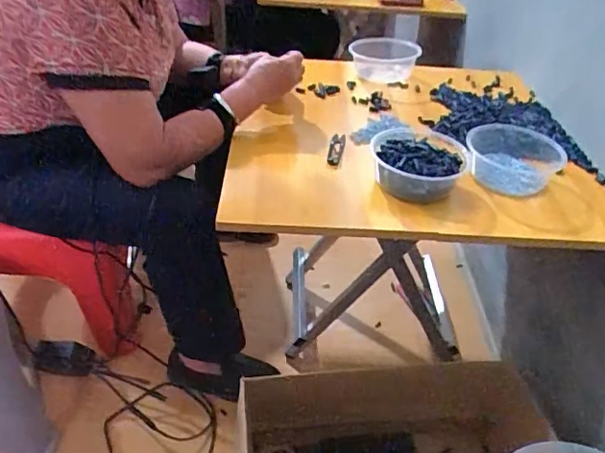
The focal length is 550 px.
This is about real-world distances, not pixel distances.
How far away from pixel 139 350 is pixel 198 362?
4.72 inches

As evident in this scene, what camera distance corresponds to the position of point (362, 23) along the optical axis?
2.026 metres

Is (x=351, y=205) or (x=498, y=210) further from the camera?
(x=351, y=205)

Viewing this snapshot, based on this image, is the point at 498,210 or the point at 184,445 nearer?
the point at 498,210

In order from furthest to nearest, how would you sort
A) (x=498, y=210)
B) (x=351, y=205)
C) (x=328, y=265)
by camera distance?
(x=328, y=265) > (x=351, y=205) > (x=498, y=210)

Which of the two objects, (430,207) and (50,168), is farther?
(50,168)

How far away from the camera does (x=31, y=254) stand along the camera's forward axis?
3.458 ft

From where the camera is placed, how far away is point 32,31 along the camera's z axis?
0.817 meters

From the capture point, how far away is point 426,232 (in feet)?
2.516

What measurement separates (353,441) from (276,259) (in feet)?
1.769

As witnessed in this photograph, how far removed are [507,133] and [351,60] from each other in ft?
1.615

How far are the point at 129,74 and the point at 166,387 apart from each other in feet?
2.026

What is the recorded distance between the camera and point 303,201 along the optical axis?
0.905 metres

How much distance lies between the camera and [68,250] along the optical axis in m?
1.037

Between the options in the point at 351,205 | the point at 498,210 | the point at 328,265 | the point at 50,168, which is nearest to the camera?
the point at 498,210

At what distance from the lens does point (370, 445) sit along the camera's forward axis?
1009 mm

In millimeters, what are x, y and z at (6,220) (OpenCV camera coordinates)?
(-562, -12, 1036)

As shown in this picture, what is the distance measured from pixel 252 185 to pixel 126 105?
0.774 ft

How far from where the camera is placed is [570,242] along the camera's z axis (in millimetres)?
736

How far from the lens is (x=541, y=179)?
0.839 m

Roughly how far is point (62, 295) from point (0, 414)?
1.734 feet

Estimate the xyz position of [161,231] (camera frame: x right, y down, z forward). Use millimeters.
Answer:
(-261, 10, 1015)

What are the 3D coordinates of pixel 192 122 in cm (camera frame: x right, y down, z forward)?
(-18.2, -17.2, 90.3)
